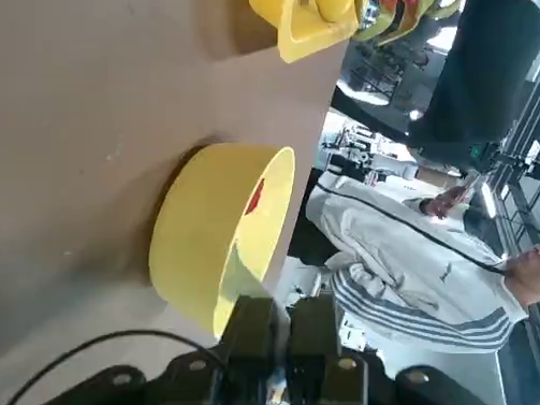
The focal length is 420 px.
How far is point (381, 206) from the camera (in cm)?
130.6
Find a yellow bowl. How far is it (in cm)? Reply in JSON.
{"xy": [203, 220], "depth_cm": 19.9}
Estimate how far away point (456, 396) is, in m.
0.094
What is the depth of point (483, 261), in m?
1.327
